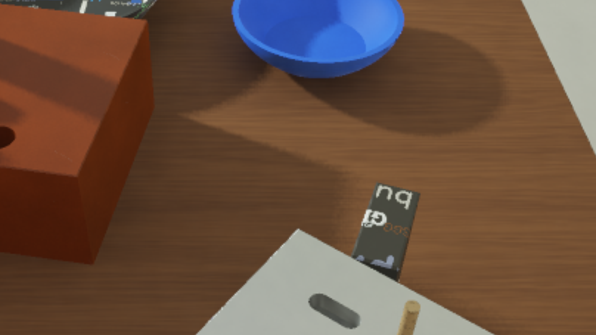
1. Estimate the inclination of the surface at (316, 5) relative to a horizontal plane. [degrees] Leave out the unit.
44
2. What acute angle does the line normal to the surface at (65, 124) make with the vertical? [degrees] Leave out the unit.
0
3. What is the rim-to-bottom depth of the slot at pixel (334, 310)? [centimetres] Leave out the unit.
0.6
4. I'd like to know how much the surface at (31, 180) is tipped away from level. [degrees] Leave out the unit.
90
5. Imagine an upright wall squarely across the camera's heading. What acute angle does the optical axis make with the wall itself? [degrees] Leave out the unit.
48
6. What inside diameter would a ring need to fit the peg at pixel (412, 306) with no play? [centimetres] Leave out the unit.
0.4
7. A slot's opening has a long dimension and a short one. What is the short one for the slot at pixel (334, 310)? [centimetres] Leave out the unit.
0.6
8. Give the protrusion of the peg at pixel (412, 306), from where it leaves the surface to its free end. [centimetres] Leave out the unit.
1.5
